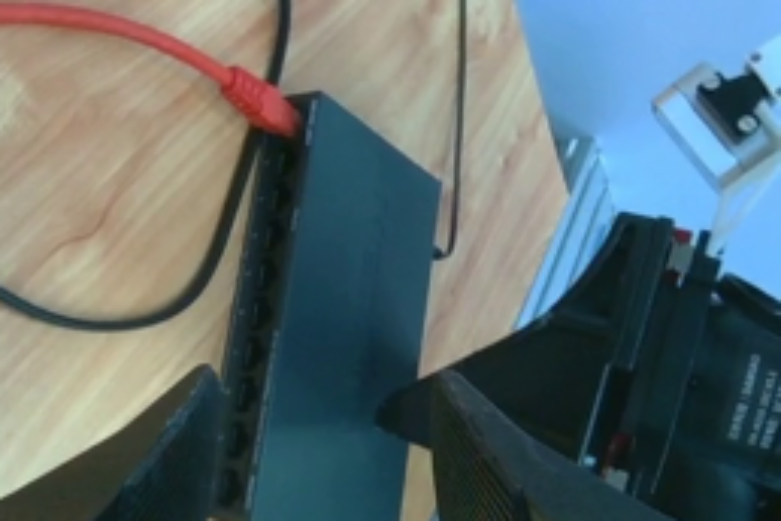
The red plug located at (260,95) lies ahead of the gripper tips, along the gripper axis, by 15.2 centimetres.
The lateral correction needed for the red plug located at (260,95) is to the left.
